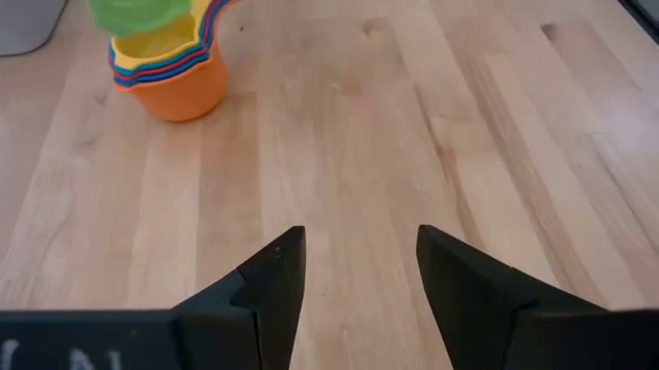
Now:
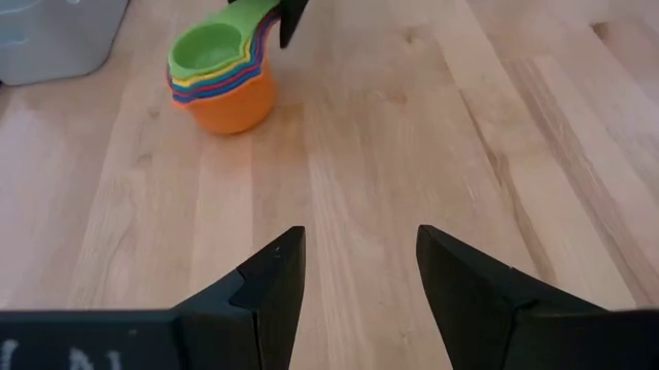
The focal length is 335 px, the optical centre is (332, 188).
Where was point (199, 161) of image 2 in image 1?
[146, 149]
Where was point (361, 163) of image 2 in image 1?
[313, 155]
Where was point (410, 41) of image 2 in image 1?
[367, 33]
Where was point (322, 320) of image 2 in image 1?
hidden
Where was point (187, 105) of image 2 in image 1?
[130, 89]
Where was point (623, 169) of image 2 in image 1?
[560, 166]
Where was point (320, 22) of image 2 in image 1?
[281, 9]
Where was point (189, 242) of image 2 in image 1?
[131, 232]
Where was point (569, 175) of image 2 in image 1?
[512, 171]
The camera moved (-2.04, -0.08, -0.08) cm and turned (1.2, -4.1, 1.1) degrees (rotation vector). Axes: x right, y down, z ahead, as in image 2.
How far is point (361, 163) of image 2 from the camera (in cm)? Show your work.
In image 1: (313, 155)
Lens distortion: small
Corrected for the turn = (313, 155) rotated by (-1.2, 4.1, -1.1) degrees = (336, 162)
Disparity in x = 336 - 361 = -25 px
Pixels from centre = 336 - 332 = 4 px
Depth = (focal length × move right - pixels from centre × move ahead) / disparity = (335 × (-2.04) - 4 × (-0.08)) / (-25) = (-683.4 - (-0.32)) / (-25) = -683.08 / (-25) = 27.3 cm
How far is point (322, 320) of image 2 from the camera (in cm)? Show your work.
In image 1: hidden, so can't triangulate
Depth ≈ 21.3 cm
